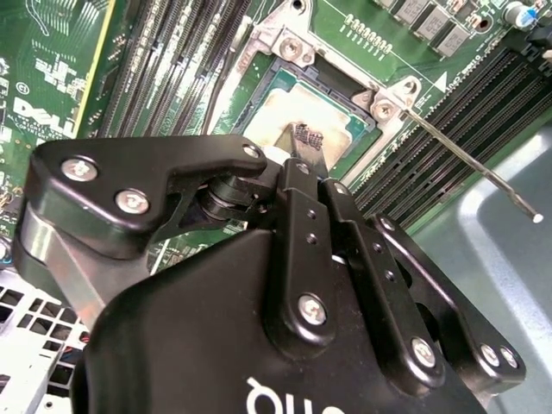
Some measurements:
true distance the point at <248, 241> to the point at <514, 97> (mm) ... 137
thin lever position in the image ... <475, 166>
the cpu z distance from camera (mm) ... 145
